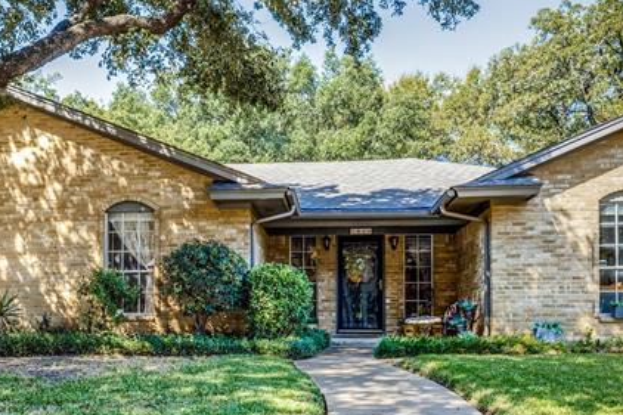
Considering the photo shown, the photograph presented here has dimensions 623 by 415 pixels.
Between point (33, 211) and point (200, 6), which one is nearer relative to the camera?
point (200, 6)

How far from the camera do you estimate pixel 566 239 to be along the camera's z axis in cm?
1366

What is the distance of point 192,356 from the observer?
1068cm

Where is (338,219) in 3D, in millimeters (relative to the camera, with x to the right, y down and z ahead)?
(521, 338, 14737)

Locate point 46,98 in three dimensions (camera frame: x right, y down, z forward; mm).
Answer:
(-5467, -2189, 13278)

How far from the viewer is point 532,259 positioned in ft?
44.5

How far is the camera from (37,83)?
18.5m

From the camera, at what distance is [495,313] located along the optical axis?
1324cm

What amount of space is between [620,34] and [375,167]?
69.9 feet

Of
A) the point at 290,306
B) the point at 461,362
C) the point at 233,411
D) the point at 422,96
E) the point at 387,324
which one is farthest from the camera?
the point at 422,96

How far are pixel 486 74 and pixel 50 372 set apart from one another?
106 ft

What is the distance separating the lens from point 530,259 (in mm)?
13557

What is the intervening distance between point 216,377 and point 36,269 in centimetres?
691

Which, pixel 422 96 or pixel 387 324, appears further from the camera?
pixel 422 96

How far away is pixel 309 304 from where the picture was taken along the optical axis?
488 inches

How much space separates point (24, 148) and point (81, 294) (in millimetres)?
3296

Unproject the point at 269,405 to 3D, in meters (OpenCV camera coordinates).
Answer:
(-0.43, 1.99, 6.30)

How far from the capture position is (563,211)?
13775 mm

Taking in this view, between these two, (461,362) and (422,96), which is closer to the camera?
(461,362)

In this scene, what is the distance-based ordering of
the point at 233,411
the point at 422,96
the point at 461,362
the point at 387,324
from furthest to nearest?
the point at 422,96
the point at 387,324
the point at 461,362
the point at 233,411

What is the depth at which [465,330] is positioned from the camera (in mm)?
14009

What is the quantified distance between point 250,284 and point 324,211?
3.26 metres

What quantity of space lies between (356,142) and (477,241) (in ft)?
64.9
